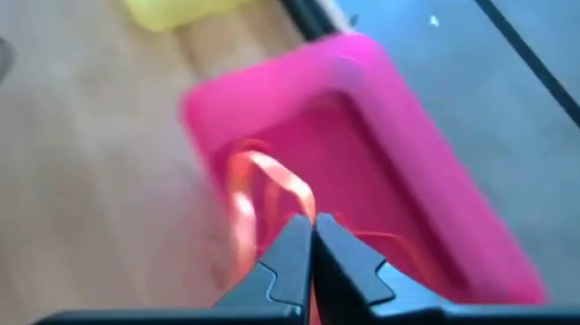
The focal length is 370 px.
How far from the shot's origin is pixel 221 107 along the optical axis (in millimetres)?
215

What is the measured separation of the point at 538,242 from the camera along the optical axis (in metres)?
1.213

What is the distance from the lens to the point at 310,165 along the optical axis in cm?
25.8

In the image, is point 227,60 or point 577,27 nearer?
point 227,60

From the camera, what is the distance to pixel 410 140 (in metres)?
0.230

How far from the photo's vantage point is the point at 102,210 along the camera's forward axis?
22.8 centimetres

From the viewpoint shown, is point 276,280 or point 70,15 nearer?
point 276,280

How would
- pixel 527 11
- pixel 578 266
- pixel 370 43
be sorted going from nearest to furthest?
1. pixel 370 43
2. pixel 578 266
3. pixel 527 11

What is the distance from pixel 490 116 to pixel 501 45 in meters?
0.358

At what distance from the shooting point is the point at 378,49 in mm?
222

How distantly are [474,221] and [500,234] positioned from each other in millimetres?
16

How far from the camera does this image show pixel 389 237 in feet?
0.799

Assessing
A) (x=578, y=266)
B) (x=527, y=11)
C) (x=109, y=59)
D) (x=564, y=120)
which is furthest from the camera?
(x=527, y=11)

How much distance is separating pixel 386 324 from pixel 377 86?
203 millimetres

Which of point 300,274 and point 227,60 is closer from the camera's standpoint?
point 300,274

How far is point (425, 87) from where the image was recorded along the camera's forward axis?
1.378 meters

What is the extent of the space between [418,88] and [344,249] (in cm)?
140.4

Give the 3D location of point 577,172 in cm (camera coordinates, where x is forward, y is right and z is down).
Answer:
(133.7, 102.9, 3.5)

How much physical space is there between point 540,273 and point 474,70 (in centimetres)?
76.4

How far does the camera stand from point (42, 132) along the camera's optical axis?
0.789 feet

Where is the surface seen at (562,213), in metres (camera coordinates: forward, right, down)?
(1.263, 0.925, 0.175)

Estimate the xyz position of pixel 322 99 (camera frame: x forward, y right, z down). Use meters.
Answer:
(0.270, 0.024, -0.046)

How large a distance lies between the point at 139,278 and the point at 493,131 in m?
1.413
